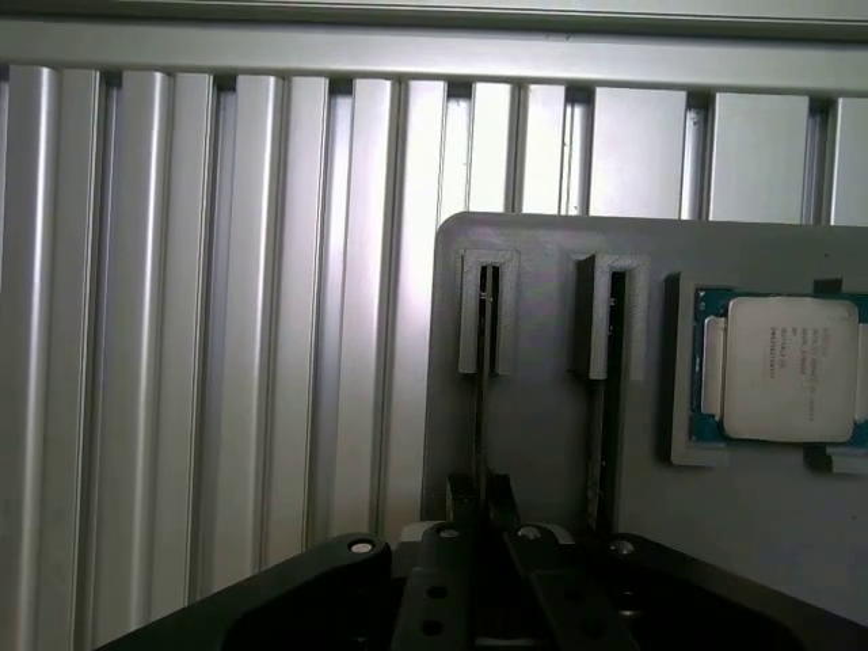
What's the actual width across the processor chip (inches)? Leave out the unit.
1.5
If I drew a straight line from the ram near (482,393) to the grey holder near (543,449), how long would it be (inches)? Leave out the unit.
1.3
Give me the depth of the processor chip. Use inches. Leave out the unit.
6.0
